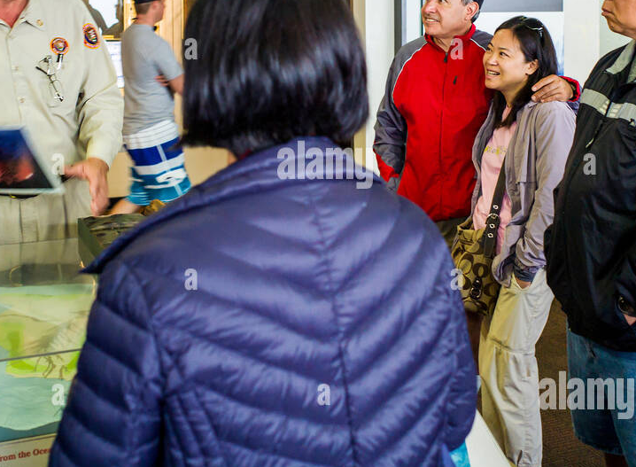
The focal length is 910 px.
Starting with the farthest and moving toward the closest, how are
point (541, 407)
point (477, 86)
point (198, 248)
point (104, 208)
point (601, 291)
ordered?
1. point (541, 407)
2. point (477, 86)
3. point (104, 208)
4. point (601, 291)
5. point (198, 248)

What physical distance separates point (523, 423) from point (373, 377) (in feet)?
7.22

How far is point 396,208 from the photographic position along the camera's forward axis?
1145 mm

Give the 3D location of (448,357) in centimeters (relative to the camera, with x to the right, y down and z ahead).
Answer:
(17, 16, 117)

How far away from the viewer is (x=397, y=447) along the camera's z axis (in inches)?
43.4

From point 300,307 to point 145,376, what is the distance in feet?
0.61

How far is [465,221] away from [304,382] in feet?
8.38

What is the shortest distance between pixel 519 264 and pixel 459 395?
1.81 metres

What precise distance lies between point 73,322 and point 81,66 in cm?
138

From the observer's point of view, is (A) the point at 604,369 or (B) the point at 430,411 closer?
(B) the point at 430,411

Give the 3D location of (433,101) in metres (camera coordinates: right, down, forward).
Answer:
(0.46, -0.52, 3.58)

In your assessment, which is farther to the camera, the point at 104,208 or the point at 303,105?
the point at 104,208

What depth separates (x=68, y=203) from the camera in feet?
10.0

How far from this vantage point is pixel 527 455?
3150 millimetres

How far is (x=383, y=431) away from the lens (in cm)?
108

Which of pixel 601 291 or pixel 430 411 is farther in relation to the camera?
pixel 601 291

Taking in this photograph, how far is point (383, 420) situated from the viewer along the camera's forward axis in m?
1.08

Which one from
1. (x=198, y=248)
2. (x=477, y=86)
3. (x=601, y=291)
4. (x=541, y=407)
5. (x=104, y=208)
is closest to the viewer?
(x=198, y=248)

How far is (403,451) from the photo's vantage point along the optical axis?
1106 millimetres

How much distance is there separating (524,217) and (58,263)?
1.53 metres

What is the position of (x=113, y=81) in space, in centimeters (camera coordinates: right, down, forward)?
(-68, -50, 302)

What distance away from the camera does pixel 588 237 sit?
2229 mm

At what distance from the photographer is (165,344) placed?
97 centimetres
